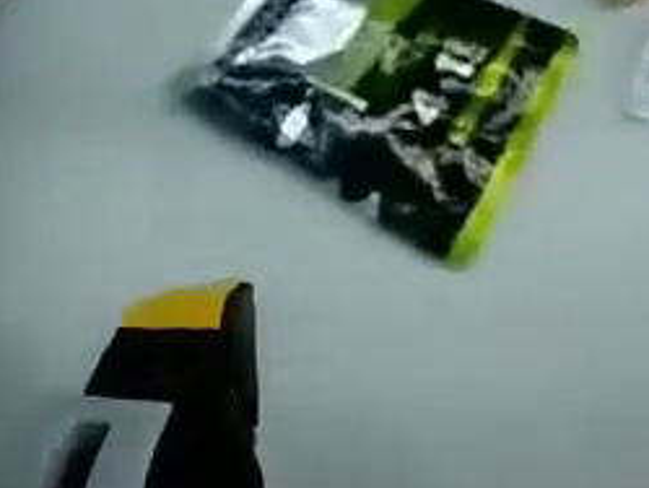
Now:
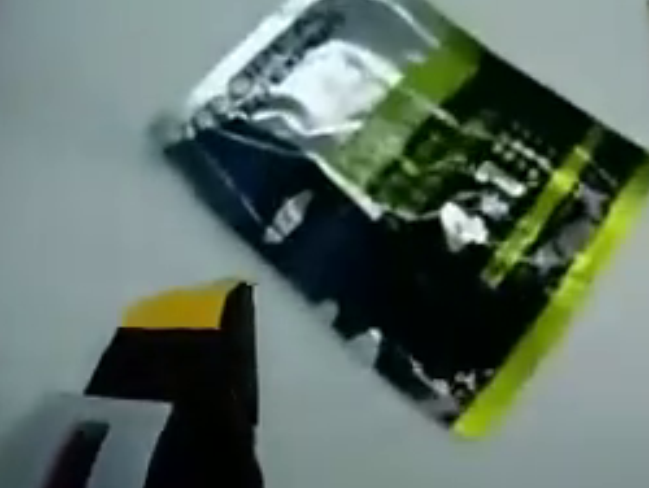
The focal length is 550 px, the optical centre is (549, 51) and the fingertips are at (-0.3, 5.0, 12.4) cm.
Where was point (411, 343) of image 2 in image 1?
[403, 197]
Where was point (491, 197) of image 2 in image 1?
[448, 79]
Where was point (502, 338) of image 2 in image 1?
[473, 181]
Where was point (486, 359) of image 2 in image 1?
[463, 198]
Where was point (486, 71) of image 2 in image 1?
out of view
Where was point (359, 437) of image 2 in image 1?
[365, 282]
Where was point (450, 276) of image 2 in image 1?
[425, 142]
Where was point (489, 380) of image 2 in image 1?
[468, 213]
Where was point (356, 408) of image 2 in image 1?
[362, 257]
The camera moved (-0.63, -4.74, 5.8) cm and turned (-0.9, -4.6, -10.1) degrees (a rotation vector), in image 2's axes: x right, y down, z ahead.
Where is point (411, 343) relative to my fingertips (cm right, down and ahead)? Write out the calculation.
Match in image 1: (403, 197)
Lens distortion: too large to triangulate
Depth ≈ 15.1 cm
Right of the camera ≈ -4.3 cm
Down from the camera ≈ 9.2 cm
Offset = (right, down, depth) - fingertips = (-4.3, 9.2, 15.1) - (-0.3, 5.0, 12.4) = (-4.0, 4.2, 2.7) cm
Between the fingers? no
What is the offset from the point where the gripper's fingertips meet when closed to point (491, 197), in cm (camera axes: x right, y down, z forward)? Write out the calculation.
Match in image 1: (448, 79)
Lens distortion: small
Without the rotation = (448, 79) rotated by (0.9, 4.6, 10.1) degrees = (490, 56)
Parallax in y = 56 - 197 = -141 px
Pixels from centre = 56 - 51 = 5 px
Depth = (focal length * move down - pixels from centre * move ahead) / parallax = (550 * (-4.74) - 5 * 5.8) / (-141) = (-2607 - 29) / (-141) = -2636 / (-141) = 18.7 cm
Right of the camera = (x - centre x) * depth / focal length = (491 - 549) * 18.7 / 550 = -2.0 cm
Down from the camera = (y - centre y) * depth / focal length = (197 - 51) * 18.7 / 550 = 5.0 cm
Offset = (right, down, depth) - fingertips = (-2.0, 5.0, 18.7) - (-0.3, 5.0, 12.4) = (-1.7, 0.0, 6.3) cm
Between the fingers? no
